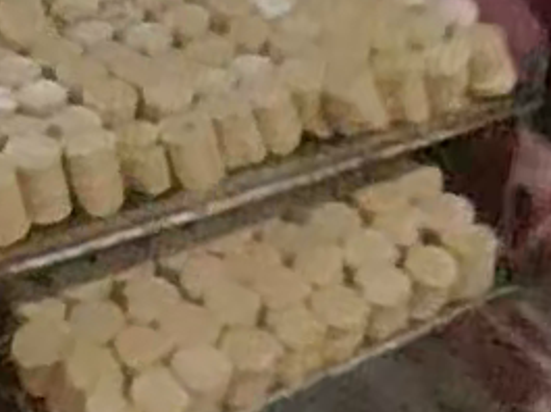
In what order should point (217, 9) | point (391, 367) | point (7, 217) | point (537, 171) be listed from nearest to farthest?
1. point (7, 217)
2. point (217, 9)
3. point (537, 171)
4. point (391, 367)

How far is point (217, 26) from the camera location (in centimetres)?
80.9

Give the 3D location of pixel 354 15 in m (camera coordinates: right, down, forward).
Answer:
(0.052, -0.127, 0.823)

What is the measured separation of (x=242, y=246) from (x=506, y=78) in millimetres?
209

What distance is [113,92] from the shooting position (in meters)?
0.735

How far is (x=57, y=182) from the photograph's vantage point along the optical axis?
2.253ft

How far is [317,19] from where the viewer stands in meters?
0.821

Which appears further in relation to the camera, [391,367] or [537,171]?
[391,367]

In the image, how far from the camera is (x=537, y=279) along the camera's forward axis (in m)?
0.966

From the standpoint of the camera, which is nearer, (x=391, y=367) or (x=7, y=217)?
(x=7, y=217)

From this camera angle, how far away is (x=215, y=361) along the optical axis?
68.8 centimetres

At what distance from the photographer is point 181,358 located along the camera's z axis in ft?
2.236

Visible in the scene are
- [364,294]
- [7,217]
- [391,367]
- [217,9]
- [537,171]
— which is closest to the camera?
[7,217]

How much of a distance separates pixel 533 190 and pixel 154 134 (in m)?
0.360

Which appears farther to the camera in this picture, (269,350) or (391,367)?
(391,367)

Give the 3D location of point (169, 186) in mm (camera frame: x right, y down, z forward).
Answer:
(-62, -12, 708)

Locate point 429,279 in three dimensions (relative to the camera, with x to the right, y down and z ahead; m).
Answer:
(0.093, 0.045, 0.758)

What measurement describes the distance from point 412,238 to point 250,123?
0.430 feet

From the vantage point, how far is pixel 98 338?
0.697 m

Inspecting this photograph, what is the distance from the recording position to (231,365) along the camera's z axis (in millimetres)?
694

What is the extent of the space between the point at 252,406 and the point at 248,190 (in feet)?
0.414

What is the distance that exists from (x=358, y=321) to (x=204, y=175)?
0.414 feet

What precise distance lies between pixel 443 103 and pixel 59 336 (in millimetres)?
286
